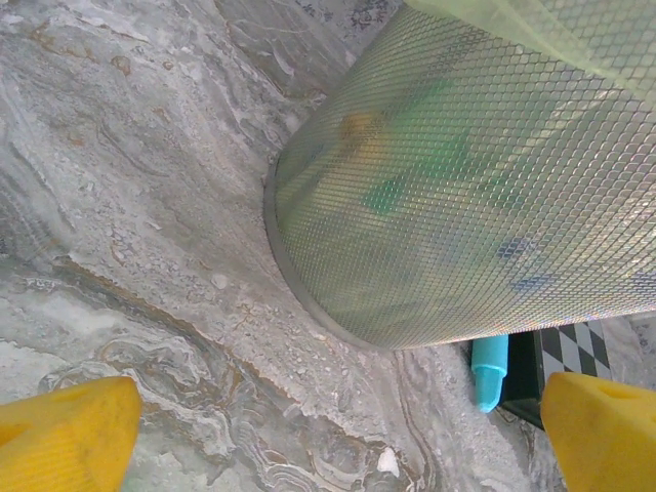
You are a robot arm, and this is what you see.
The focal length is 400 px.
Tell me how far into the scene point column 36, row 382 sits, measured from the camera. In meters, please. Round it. It's 0.19 meters away.
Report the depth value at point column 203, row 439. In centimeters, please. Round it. That's 22 centimeters.
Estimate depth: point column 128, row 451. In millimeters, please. It's 91 millimeters away.
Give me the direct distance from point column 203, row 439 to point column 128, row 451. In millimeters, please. Close to 146 millimeters.
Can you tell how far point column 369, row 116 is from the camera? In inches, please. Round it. Looks like 9 inches.
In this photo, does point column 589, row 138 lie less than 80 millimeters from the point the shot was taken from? no
